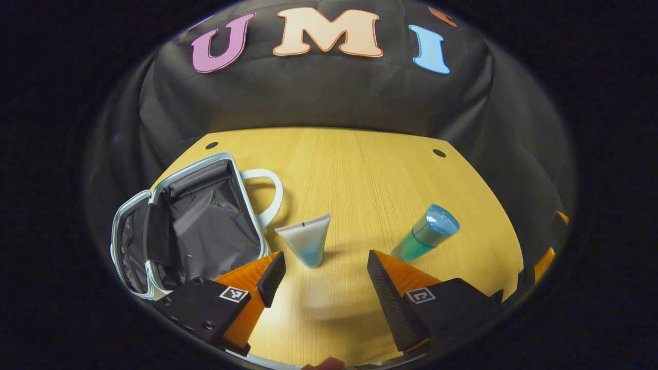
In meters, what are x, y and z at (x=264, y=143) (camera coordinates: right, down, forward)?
(-0.211, -0.165, 0.490)

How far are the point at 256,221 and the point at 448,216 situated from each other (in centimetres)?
22.4

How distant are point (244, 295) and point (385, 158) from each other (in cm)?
46.4

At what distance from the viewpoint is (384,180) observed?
0.370 meters

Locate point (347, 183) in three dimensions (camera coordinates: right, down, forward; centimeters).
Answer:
(4.0, -1.2, 35.9)

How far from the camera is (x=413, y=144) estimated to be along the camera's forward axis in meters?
0.528

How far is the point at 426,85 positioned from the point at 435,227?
0.577 m

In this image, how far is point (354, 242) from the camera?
252mm

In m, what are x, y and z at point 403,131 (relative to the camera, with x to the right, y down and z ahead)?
(0.294, -0.252, 0.567)

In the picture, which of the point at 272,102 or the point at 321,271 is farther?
the point at 272,102

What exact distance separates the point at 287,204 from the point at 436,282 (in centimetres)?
28.2

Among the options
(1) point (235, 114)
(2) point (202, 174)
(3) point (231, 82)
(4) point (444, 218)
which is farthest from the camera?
(1) point (235, 114)

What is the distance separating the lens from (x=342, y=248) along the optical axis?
242 mm

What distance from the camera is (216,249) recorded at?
0.701 ft

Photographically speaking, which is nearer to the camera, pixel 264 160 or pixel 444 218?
pixel 444 218

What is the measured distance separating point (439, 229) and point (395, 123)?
0.546 metres

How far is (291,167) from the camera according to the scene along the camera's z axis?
0.397m

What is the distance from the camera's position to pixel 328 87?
442 mm

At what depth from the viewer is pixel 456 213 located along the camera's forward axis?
0.969 feet

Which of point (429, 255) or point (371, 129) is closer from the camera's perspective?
point (429, 255)

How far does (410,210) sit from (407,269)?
23.4 cm

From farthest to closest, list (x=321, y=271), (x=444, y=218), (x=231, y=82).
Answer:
1. (x=231, y=82)
2. (x=321, y=271)
3. (x=444, y=218)

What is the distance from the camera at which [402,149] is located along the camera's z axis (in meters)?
0.491
